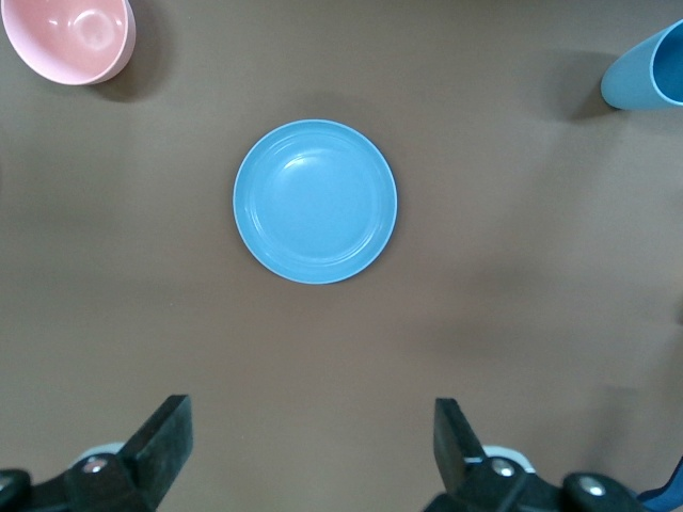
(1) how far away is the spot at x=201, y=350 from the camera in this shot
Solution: 57.2 centimeters.
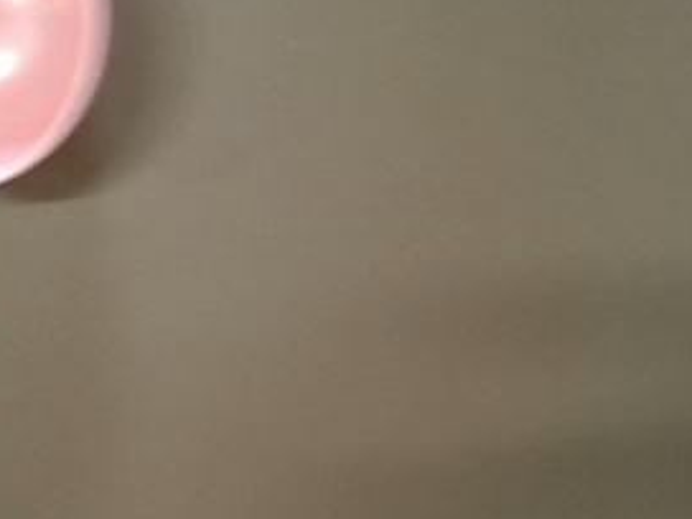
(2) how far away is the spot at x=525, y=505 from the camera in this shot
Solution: 44.3 centimeters.
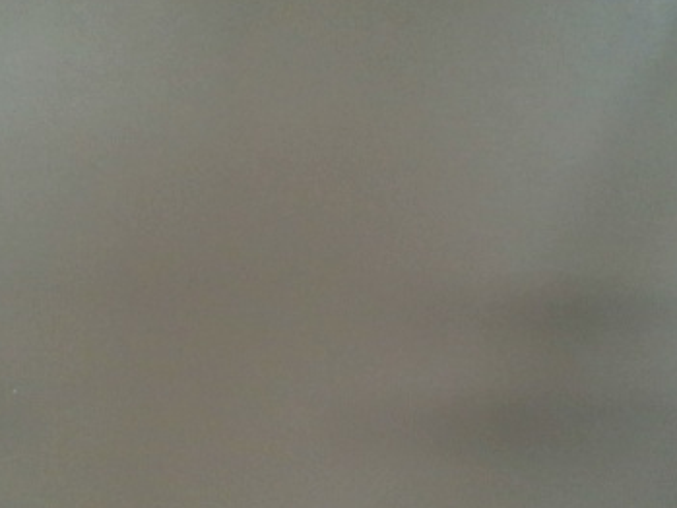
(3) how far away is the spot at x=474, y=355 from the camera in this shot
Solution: 56.0 centimeters.
